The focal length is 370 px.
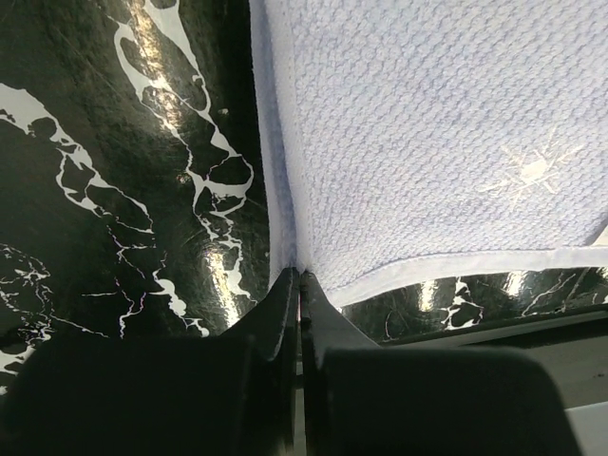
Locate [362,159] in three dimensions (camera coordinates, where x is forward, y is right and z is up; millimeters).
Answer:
(145, 22, 28)

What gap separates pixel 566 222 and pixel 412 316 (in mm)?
98

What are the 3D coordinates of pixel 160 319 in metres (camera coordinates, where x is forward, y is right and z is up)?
(0.198, -0.078, -0.047)

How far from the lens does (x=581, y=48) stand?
0.439ft

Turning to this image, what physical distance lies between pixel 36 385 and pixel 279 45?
0.11m

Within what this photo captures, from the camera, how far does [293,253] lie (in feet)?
0.51

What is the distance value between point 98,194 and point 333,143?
0.312 ft

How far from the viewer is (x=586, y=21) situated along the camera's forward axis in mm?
130

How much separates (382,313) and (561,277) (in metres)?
0.12

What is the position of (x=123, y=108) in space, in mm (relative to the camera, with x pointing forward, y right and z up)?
(128, -63, 43)

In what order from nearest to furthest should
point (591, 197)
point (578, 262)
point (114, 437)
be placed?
point (114, 437)
point (591, 197)
point (578, 262)

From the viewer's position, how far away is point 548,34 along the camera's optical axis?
0.13m

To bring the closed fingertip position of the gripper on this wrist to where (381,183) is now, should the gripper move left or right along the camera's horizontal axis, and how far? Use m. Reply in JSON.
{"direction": "right", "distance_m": 0.033}

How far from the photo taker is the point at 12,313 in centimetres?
18.0

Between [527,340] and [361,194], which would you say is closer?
[361,194]

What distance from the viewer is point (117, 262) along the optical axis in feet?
0.56

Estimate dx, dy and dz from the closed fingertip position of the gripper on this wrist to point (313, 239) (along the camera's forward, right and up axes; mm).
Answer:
(9, 5, 16)

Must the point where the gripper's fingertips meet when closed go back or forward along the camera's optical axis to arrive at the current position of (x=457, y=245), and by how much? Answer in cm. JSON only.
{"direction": "forward", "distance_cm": 3.1}

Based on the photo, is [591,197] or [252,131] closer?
[252,131]

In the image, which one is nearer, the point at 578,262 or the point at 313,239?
the point at 313,239

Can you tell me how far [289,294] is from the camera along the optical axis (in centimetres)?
11.1

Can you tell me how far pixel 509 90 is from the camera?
13.8 cm

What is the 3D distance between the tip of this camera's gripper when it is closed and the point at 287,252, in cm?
1.3

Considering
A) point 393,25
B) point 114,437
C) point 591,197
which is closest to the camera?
point 114,437

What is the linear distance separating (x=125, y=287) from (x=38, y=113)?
8.7cm

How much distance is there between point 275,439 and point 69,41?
127mm

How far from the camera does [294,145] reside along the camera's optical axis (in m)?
0.14
